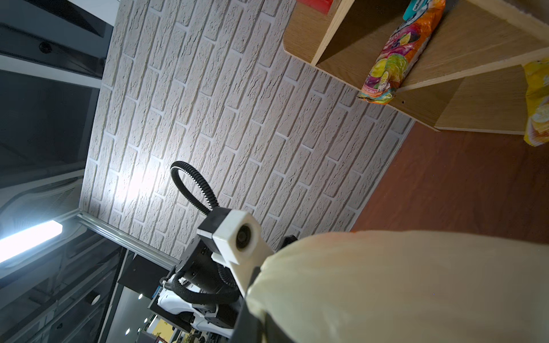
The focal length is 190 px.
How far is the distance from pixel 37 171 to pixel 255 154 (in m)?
2.481

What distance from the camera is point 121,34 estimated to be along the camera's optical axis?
2.035 feet

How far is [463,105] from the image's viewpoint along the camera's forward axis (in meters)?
0.380

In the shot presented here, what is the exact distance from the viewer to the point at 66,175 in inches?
78.74

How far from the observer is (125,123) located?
2.229 feet

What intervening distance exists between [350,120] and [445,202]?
1.108 ft

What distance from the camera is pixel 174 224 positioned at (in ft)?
2.446

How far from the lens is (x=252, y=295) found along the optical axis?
0.240 ft

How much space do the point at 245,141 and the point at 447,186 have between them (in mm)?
514

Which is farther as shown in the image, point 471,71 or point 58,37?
point 58,37

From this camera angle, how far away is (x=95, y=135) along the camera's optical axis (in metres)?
0.700

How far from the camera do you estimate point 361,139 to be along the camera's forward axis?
626mm

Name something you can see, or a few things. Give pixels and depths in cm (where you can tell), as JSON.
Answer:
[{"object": "bag", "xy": [401, 282]}, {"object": "pink-purple snack packet", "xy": [389, 59], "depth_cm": 31.5}]

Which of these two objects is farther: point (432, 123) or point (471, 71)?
point (432, 123)

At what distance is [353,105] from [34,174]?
2.724 meters

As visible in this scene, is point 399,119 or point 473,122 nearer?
point 473,122

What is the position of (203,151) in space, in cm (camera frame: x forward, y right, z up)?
(67.3, -20.8, 5.0)

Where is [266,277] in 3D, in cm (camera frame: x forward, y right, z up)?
(8.2, 0.2, -4.4)
